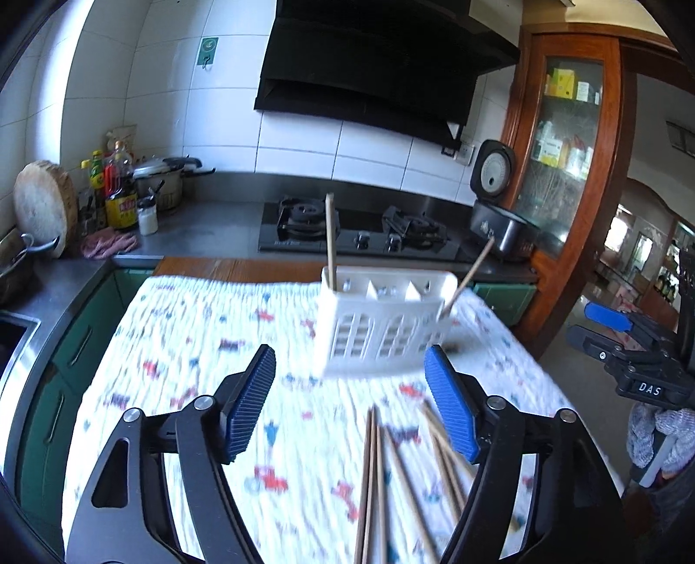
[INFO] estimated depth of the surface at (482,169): 1024mm.
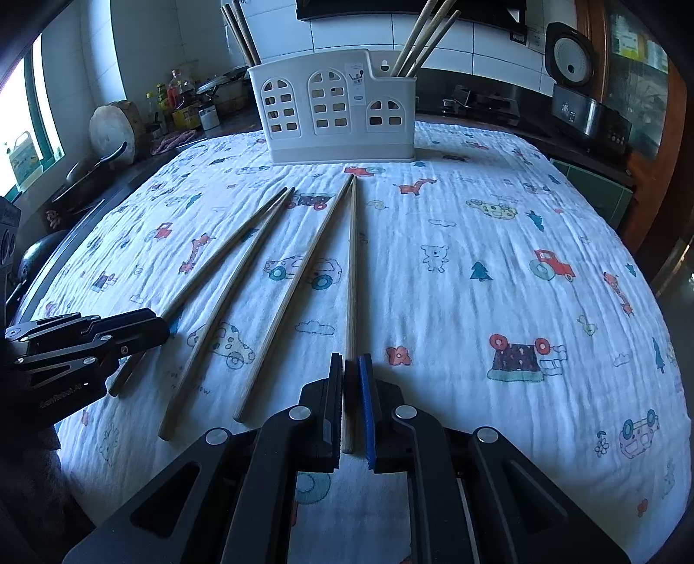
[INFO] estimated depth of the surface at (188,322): 157mm.
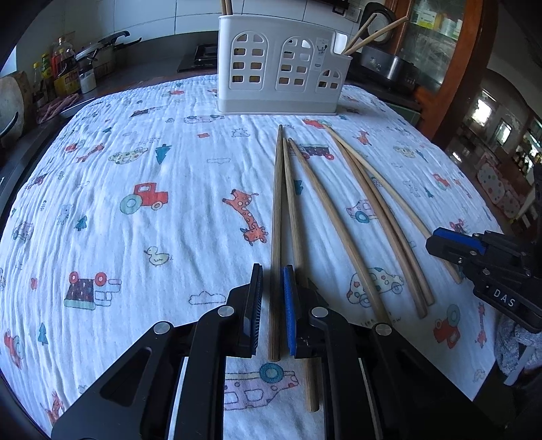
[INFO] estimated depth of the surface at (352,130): 273mm.
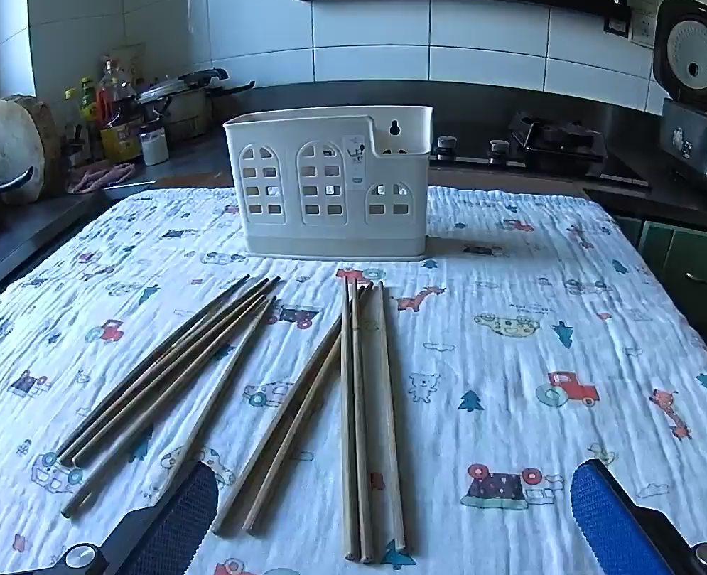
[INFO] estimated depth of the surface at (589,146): 862mm.
